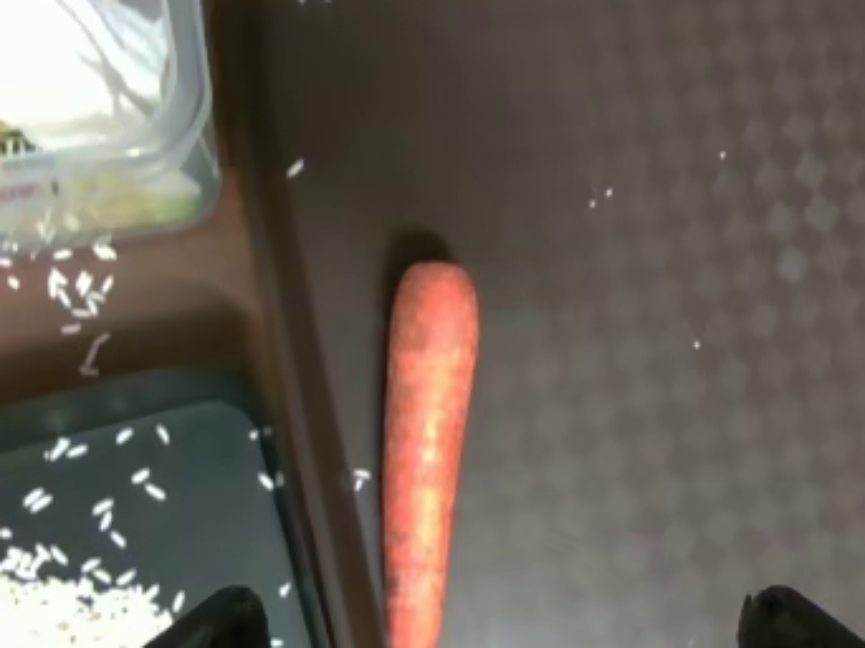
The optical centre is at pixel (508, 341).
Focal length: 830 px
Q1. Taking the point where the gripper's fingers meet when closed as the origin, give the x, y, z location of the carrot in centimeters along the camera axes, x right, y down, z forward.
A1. -2.3, -4.2, 16.6

